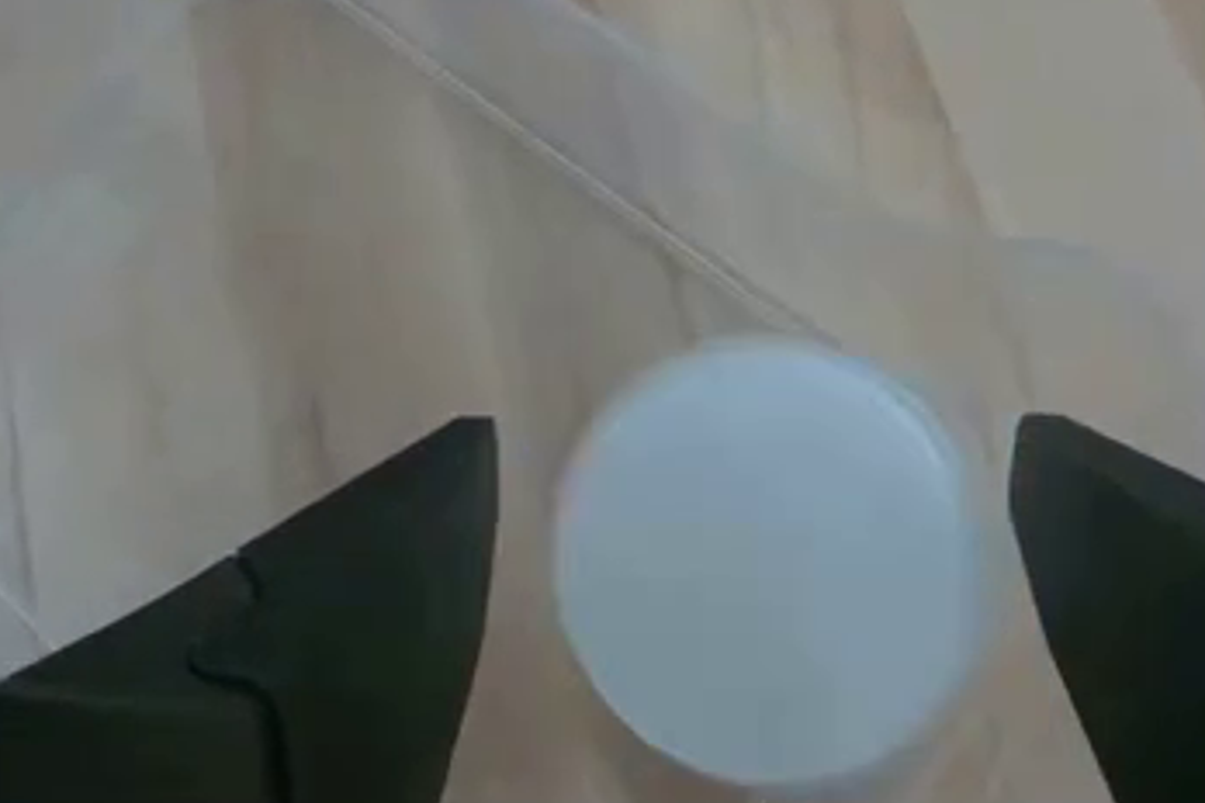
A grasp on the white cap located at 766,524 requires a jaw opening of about 4.4 cm.
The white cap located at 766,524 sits 11.8 cm from the camera.
